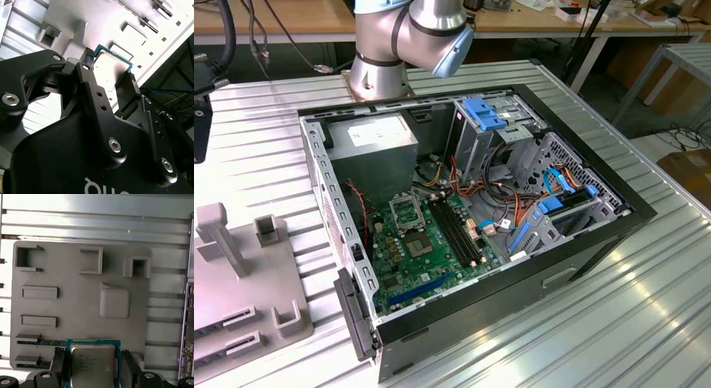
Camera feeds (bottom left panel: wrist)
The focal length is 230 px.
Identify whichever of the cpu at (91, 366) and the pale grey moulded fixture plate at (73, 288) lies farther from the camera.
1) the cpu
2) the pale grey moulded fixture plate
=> 2) the pale grey moulded fixture plate
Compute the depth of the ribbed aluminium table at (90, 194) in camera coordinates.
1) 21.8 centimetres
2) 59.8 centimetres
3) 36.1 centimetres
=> 3) 36.1 centimetres
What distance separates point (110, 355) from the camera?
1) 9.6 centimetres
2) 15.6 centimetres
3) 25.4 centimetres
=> 2) 15.6 centimetres
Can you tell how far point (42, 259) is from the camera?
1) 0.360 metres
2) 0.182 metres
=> 1) 0.360 metres
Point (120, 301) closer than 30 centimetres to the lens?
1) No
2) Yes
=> 2) Yes
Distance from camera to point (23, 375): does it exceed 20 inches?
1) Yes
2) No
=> 2) No
